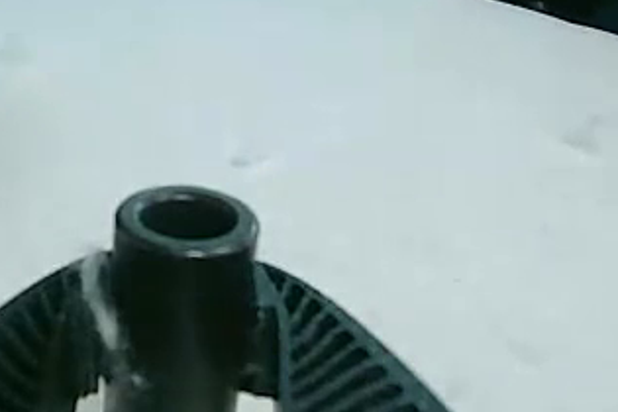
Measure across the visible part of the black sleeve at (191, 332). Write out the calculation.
Actual span ~ 2.3 cm
Edge pixels: (97, 332), (256, 332)
Apparent span = 256 - 97 = 159 px
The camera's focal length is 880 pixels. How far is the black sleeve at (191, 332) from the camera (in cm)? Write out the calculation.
Depth = focal length * actual span / apparent span = 880 * 2.3 / 159 = 12.7 cm
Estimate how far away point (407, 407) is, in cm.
10.3
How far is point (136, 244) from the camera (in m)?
0.122
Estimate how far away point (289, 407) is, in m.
0.104
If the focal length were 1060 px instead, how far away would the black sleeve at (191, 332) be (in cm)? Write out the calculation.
Depth = focal length * actual span / apparent span = 1060 * 2.3 / 159 = 15.3 cm
